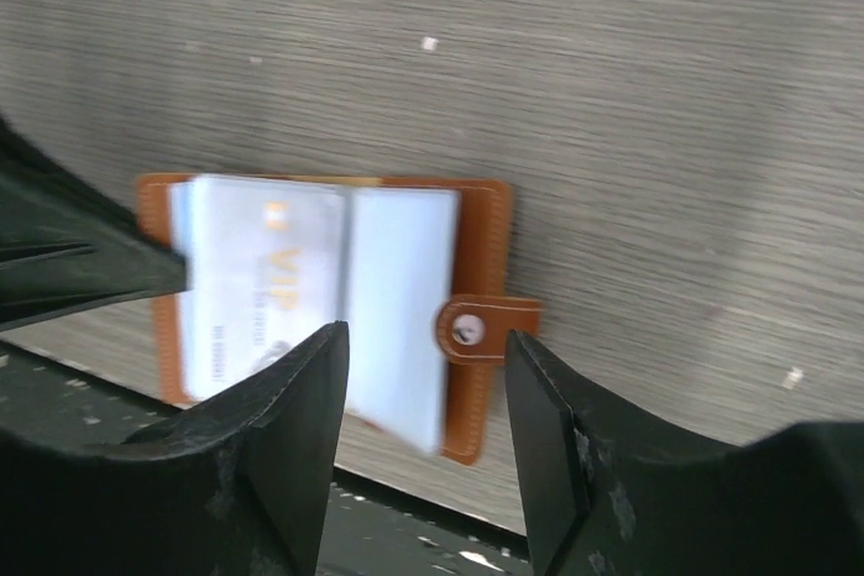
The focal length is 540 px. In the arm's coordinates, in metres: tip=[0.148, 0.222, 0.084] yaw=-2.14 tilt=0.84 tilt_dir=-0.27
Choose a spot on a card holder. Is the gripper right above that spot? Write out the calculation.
Card holder: pixel (477, 317)
Where the gripper would land: (450, 324)
Offset right in the image ~ 0.009 m
Offset up in the image ~ 0.003 m
Image right, in the arm's axes = (cos(yaw), sin(yaw)) = (cos(-2.14), sin(-2.14)) = (-0.539, -0.842)
Image up, in the arm's axes = (-sin(yaw), cos(yaw)) = (0.842, -0.539)
Move = offset right * image right + offset up * image up = 0.009 * (-0.539, -0.842) + 0.003 * (0.842, -0.539) = (-0.002, -0.009) m
Goal = tip + move = (0.148, 0.222) + (-0.002, -0.009) = (0.146, 0.213) m
Length of the move = sqrt((-0.002)**2 + (-0.009)**2) = 0.009 m
Lined up (within 0.02 m)? 0.009 < 0.02, so yes
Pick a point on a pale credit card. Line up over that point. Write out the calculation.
Pale credit card: pixel (266, 224)
Where the gripper would land: (450, 324)
Offset right in the image ~ -0.081 m
Offset up in the image ~ 0.034 m
Image right, in the arm's axes = (cos(yaw), sin(yaw)) = (cos(-2.14), sin(-2.14)) = (-0.539, -0.842)
Image up, in the arm's axes = (-sin(yaw), cos(yaw)) = (0.842, -0.539)
Move = offset right * image right + offset up * image up = -0.081 * (-0.539, -0.842) + 0.034 * (0.842, -0.539) = (0.072, 0.050) m
Goal = tip + move = (0.148, 0.222) + (0.072, 0.050) = (0.220, 0.272) m
Length of the move = sqrt(0.072**2 + 0.050**2) = 0.088 m
Lined up already (within 0.02 m)? 0.088 >= 0.02, so no
